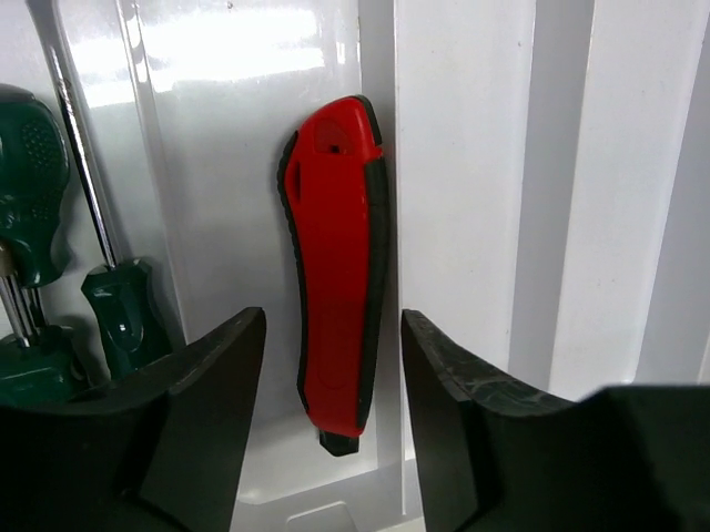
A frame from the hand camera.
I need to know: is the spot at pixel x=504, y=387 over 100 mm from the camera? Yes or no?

no

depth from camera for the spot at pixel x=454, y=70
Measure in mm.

180

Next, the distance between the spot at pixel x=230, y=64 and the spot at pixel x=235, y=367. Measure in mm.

107

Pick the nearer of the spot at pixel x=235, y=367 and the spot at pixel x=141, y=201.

spot at pixel x=235, y=367

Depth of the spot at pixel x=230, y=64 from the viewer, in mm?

154

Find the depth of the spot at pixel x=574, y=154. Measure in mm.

213

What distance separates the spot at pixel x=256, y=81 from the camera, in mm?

159

